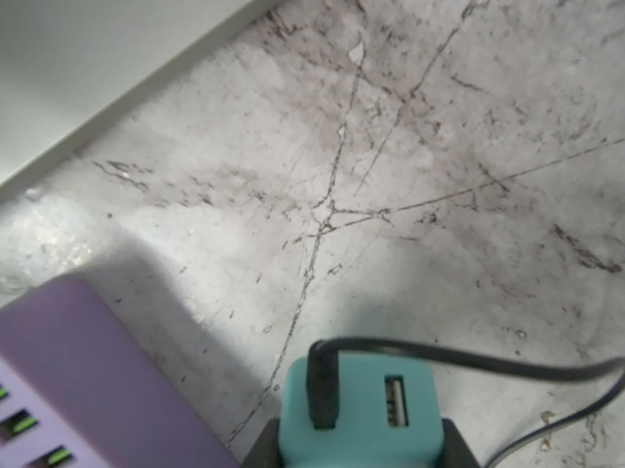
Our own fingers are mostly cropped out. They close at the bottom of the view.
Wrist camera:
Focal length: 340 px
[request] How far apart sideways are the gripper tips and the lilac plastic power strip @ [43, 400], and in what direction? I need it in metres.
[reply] 0.075 m to the left, roughly.
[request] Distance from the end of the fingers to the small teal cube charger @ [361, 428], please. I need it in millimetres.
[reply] It's 17 mm.
